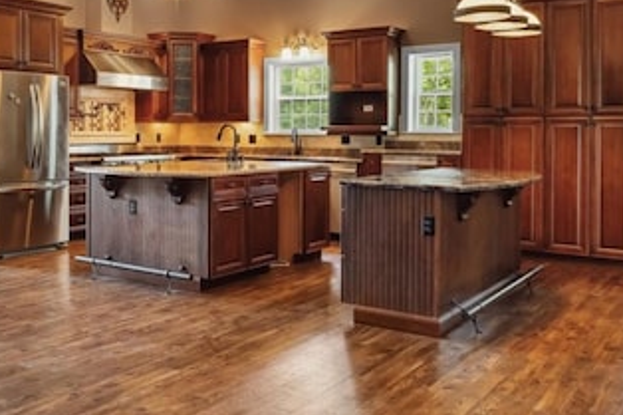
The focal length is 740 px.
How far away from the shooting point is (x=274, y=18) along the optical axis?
352 inches

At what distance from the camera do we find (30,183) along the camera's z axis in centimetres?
689

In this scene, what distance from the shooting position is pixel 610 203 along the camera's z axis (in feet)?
23.3

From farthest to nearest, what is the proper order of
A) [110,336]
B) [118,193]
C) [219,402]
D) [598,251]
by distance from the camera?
[598,251] > [118,193] > [110,336] > [219,402]

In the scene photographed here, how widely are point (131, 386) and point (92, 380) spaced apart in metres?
0.22

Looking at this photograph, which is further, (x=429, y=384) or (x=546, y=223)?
(x=546, y=223)

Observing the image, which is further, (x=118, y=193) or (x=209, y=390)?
(x=118, y=193)

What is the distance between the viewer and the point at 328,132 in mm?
8547

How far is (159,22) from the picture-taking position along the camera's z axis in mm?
9076

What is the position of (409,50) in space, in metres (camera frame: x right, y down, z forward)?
(1.08, -1.75, 8.27)

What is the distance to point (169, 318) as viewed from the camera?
4.79 metres

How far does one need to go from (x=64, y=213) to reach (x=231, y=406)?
462cm

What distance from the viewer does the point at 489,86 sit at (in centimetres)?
746

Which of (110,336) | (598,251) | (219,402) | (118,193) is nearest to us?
(219,402)

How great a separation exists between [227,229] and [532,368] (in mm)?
2540

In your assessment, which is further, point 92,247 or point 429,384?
point 92,247

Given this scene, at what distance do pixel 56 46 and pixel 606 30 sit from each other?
5.33 m

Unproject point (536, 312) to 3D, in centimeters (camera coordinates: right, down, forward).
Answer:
(150, 69, 528)

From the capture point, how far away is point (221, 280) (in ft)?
19.2

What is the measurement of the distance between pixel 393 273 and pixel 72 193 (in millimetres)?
4417

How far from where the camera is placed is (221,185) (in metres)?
5.62

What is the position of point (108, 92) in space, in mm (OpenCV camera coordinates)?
(-2475, -1395, 8691)

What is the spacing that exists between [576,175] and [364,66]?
96.9 inches
